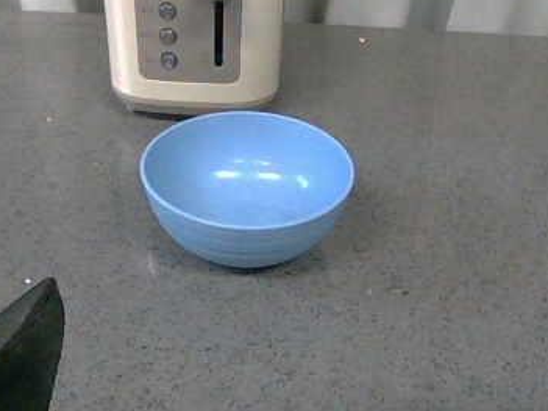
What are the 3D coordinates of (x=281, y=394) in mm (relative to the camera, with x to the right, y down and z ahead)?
(4, 95, 320)

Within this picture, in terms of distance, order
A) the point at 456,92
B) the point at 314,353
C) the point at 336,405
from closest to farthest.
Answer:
the point at 336,405 → the point at 314,353 → the point at 456,92

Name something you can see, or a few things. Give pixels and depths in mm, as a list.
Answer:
- blue bowl (245,186): 450 mm

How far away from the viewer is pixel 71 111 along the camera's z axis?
55.5cm

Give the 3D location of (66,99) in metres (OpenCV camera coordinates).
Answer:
(-0.195, -0.100, 0.575)

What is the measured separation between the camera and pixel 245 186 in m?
0.45

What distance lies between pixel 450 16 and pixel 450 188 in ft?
1.25

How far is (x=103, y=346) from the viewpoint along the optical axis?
0.34 m

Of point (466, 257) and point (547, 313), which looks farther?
point (466, 257)

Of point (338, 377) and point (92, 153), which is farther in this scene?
point (92, 153)

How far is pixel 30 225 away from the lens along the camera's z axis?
0.42 metres

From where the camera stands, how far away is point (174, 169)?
422mm

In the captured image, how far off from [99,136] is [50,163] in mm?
53

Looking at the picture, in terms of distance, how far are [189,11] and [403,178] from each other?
0.21 m

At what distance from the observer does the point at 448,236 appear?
43.2 centimetres

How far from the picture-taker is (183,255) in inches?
15.89

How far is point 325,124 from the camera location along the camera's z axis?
1.834 ft

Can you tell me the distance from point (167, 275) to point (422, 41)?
50.2cm
